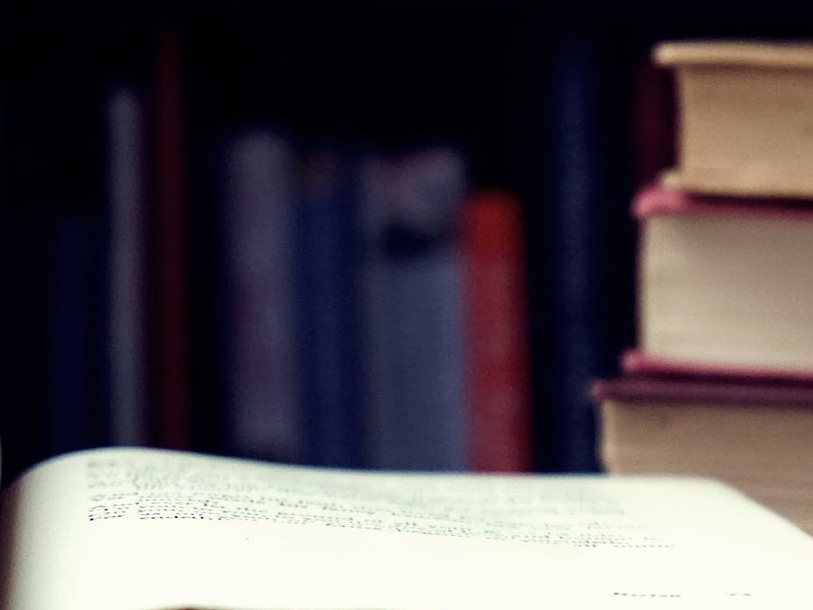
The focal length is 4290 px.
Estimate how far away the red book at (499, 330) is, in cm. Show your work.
Endpoints: (490, 190), (501, 471)
Physical size ≈ 15.4 cm
Size in the image = √((501 − 490)² + (471 − 190)²) = 281 px
Depth = focal length × physical size ÷ size in the image = 4290 × 15.4 ÷ 281 = 235.1 cm
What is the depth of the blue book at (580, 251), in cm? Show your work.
Endpoints: (575, 32), (575, 471)
Physical size ≈ 23.7 cm
Size in the image = 471 − 32 = 439 px
Depth = focal length × physical size ÷ size in the image = 4290 × 23.7 ÷ 439 = 231.6 cm
